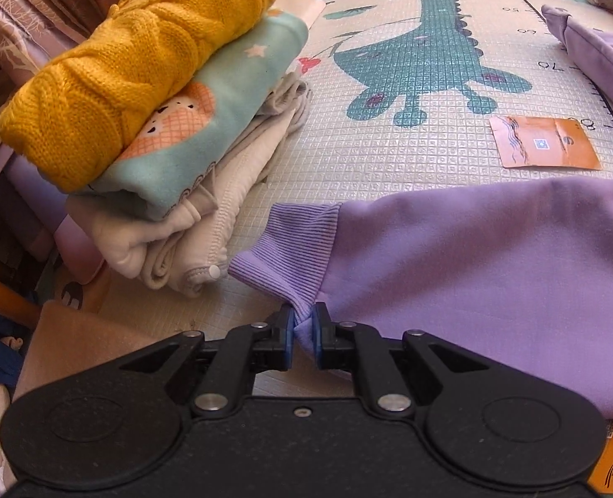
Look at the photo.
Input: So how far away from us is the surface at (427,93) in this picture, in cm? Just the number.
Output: 23.1
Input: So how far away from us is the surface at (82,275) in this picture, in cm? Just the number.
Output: 27.3
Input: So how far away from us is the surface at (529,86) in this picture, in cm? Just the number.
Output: 19.3
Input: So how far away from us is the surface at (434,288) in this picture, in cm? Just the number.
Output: 14.2
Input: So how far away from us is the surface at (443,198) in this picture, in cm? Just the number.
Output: 15.0
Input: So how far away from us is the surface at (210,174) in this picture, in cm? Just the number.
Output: 17.7
